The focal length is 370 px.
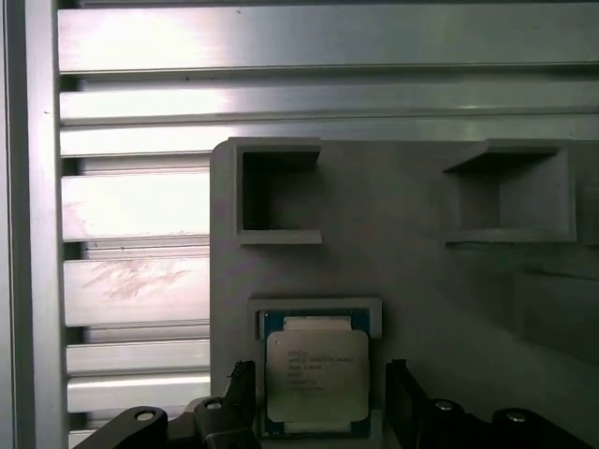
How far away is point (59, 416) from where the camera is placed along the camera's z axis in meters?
0.173

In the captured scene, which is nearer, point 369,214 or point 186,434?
point 186,434

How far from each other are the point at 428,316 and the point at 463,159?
7.3cm

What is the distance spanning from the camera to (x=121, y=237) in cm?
17.6

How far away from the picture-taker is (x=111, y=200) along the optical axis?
176mm

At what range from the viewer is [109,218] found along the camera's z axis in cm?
17.6

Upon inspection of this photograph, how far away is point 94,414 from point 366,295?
0.141m

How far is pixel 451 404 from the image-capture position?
11.8 centimetres

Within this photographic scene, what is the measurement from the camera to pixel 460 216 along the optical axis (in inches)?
6.82

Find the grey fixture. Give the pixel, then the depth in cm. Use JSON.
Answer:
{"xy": [421, 271], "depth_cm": 17.3}

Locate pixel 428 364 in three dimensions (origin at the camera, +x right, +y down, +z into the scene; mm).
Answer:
(61, 63, 172)

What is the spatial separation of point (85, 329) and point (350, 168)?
14.8 centimetres

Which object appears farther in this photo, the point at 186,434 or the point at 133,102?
the point at 133,102

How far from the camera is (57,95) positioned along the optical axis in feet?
0.579

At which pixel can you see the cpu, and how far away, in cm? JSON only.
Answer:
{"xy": [317, 382], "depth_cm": 15.4}

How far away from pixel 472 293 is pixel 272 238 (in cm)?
10.3

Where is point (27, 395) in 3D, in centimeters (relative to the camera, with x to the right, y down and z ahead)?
(-12.7, 7.8, 17.2)

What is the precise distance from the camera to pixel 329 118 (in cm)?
18.0
